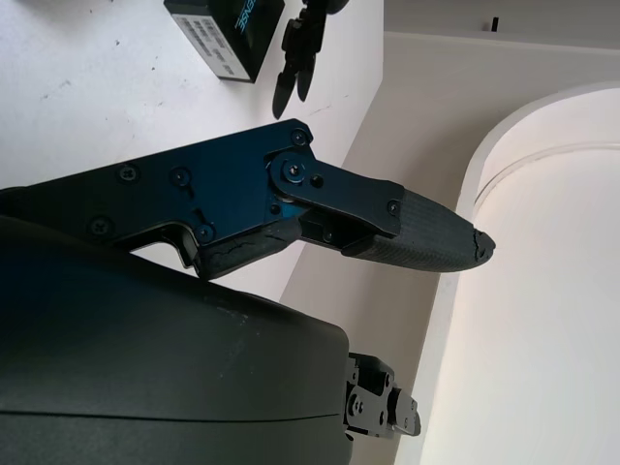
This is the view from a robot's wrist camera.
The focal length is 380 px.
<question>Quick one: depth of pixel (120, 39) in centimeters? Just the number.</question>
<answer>27.8</answer>
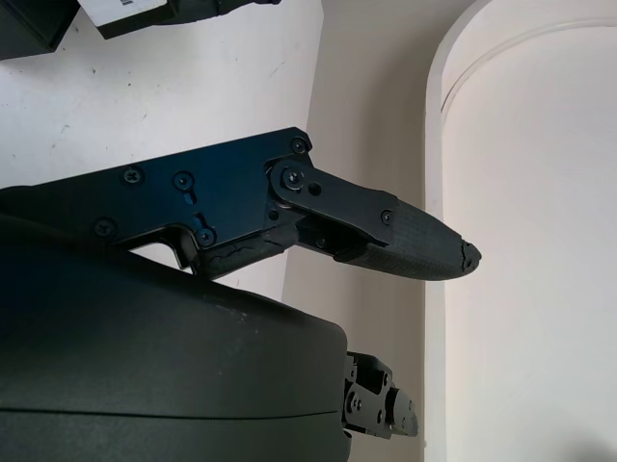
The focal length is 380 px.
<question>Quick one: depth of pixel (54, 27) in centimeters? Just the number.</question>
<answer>19.4</answer>
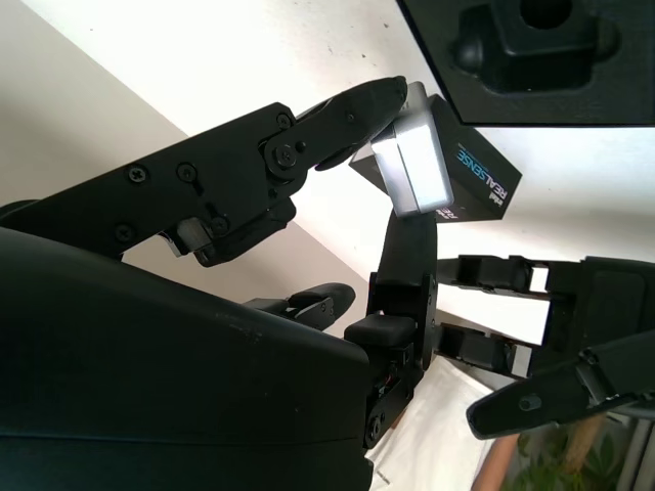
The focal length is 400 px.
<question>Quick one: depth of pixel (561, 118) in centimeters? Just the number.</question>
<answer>17.3</answer>
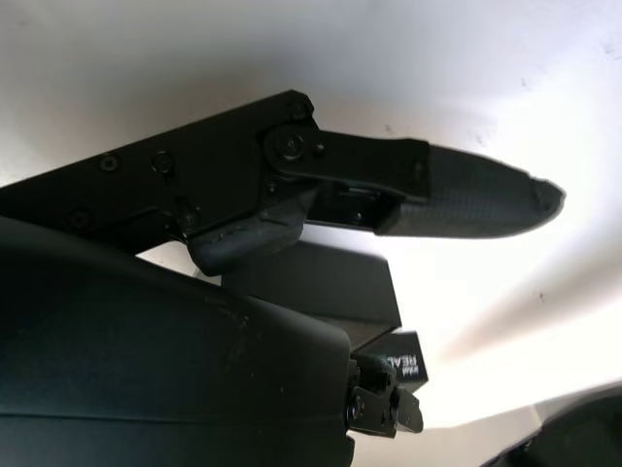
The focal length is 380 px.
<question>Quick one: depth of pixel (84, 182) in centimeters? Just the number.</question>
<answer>6.9</answer>
